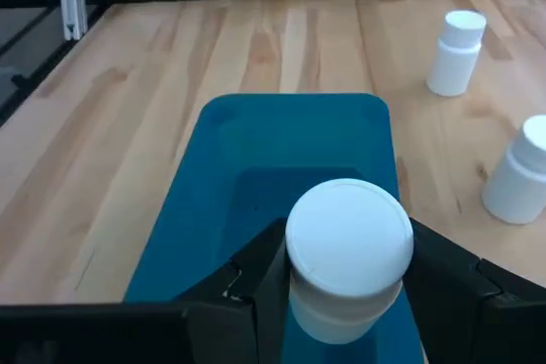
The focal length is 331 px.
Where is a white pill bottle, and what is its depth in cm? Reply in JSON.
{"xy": [349, 252], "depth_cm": 8.6}
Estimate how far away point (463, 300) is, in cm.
6.5
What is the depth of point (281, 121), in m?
0.239
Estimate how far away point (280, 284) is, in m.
0.082
